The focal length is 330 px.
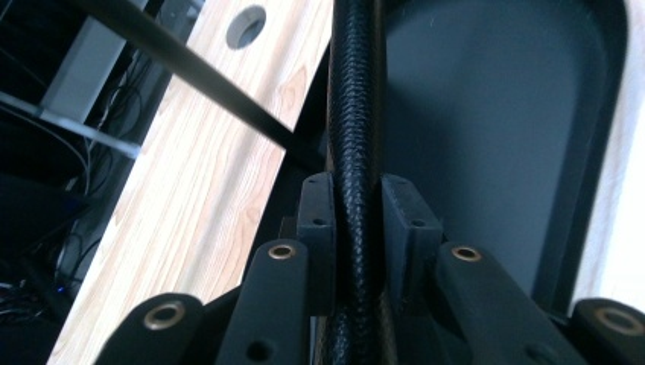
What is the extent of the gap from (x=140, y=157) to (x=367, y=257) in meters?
0.322

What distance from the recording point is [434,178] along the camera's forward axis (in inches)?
7.60

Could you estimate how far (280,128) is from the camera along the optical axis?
17.8cm

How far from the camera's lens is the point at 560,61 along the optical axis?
17.6cm

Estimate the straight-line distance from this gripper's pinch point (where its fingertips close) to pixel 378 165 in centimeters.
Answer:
1.8

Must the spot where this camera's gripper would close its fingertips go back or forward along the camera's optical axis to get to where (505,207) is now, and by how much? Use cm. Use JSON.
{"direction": "forward", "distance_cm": 5.6}

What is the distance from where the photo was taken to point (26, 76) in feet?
4.117

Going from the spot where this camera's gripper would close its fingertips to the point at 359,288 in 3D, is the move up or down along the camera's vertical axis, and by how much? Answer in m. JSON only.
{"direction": "down", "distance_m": 0.021}

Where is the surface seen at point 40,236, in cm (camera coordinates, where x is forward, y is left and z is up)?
(130.7, 112.8, -21.4)

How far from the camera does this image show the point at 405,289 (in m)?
0.081

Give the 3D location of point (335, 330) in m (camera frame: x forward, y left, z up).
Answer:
(0.088, -0.003, -0.040)

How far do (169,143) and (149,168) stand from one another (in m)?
0.032

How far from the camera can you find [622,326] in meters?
0.056

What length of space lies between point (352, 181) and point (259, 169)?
16.3cm

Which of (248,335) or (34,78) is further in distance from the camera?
(34,78)

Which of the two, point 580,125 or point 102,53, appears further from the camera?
point 102,53

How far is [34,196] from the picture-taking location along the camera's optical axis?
111.5 cm

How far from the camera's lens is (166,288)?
267 mm

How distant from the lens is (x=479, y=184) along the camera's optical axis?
18.0 cm

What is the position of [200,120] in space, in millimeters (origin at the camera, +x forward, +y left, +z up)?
(313, 117, 59)

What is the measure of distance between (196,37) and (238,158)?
6.99 inches

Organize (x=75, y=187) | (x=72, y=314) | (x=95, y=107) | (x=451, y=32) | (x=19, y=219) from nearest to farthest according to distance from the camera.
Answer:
(x=451, y=32) → (x=72, y=314) → (x=19, y=219) → (x=75, y=187) → (x=95, y=107)

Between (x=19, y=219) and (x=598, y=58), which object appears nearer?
(x=598, y=58)

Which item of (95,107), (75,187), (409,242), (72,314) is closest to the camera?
(409,242)

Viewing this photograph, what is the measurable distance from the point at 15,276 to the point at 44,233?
215mm

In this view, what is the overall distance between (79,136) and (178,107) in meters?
1.497

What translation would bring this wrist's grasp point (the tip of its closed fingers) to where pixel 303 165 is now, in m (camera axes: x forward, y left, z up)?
(0.095, 0.022, 0.019)
